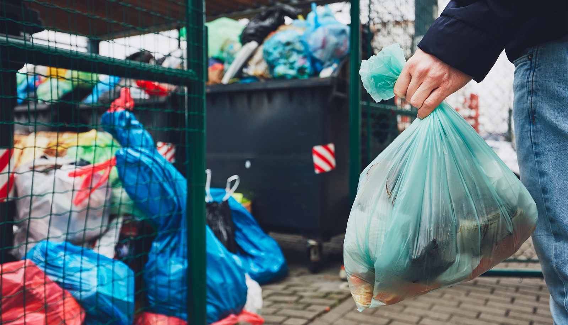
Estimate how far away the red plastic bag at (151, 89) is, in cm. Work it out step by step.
Edges: (137, 86), (170, 90)
Actual size ≈ 16.6 cm
Size in pixels = √((170 − 137)² + (90 − 86)²) = 33 px
Focal length ≈ 430 px
Distance from the camera = focal length × actual size / size in pixels = 430 × 16.6 / 33 = 216.3 cm
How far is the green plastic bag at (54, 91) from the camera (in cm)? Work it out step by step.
Edges: (36, 91), (72, 87)
Actual size ≈ 34.7 cm
Size in pixels = √((72 − 36)² + (91 − 87)²) = 36 px
Distance from the camera = focal length × actual size / size in pixels = 430 × 34.7 / 36 = 414.5 cm
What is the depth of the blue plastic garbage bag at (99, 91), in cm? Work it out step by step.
Edges: (84, 103), (117, 76)
Actual size ≈ 37.4 cm
Size in pixels = √((117 − 84)² + (103 − 76)²) = 43 px
Distance from the camera = focal length × actual size / size in pixels = 430 × 37.4 / 43 = 374.0 cm
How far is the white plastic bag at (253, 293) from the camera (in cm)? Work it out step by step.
Edges: (249, 275), (248, 311)
Actual size ≈ 20.1 cm
Size in pixels = √((249 − 248)² + (311 − 275)²) = 36 px
Distance from the camera = focal length × actual size / size in pixels = 430 × 20.1 / 36 = 240.1 cm
